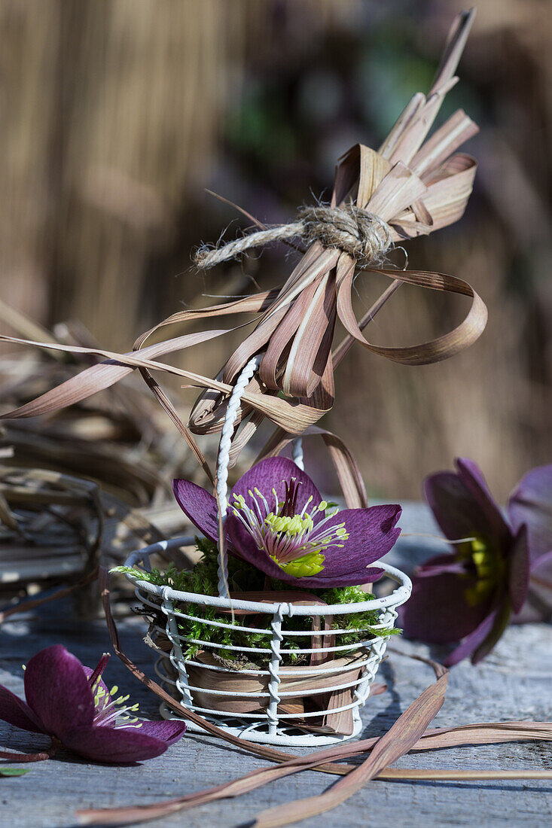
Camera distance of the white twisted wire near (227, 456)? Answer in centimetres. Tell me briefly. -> 26.4 centimetres, roughly.
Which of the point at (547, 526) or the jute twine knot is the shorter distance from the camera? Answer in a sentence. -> The closer one is the jute twine knot.
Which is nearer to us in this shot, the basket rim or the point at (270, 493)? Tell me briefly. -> The basket rim.
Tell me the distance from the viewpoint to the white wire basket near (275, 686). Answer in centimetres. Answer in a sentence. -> It's 26.9 centimetres away.
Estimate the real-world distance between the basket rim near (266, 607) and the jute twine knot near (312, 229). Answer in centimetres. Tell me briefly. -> Straight line: 11.0 centimetres.
